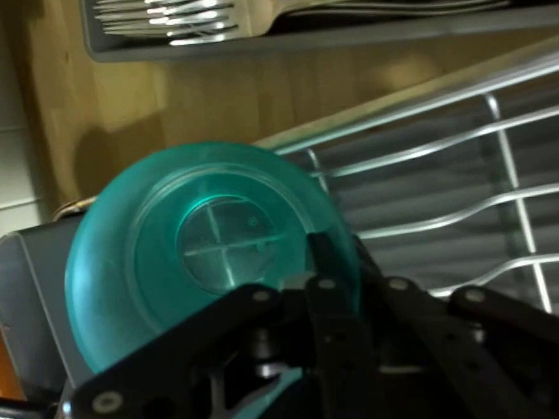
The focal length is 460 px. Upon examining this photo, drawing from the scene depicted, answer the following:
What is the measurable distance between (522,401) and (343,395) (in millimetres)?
29

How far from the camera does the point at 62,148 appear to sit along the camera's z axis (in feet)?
1.47

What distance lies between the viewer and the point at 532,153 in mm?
211

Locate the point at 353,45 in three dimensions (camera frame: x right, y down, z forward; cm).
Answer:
(4.3, -9.7, 27.9)

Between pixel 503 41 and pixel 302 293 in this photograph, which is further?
pixel 503 41

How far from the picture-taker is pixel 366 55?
0.911 ft

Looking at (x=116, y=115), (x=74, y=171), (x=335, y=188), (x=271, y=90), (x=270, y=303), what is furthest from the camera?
(x=74, y=171)

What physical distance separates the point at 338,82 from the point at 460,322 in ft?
0.70

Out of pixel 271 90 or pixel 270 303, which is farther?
pixel 271 90

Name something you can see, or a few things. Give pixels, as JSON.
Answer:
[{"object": "cup", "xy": [226, 244]}]

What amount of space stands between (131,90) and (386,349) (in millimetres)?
332

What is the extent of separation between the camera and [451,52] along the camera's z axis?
254 millimetres

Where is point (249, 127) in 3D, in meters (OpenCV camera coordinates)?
(-0.022, -0.059, 0.333)

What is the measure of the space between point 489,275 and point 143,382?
19.0cm

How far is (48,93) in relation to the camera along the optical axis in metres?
0.44

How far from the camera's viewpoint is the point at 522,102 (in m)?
0.21

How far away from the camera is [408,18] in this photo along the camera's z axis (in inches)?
9.50

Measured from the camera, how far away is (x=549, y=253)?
0.22m
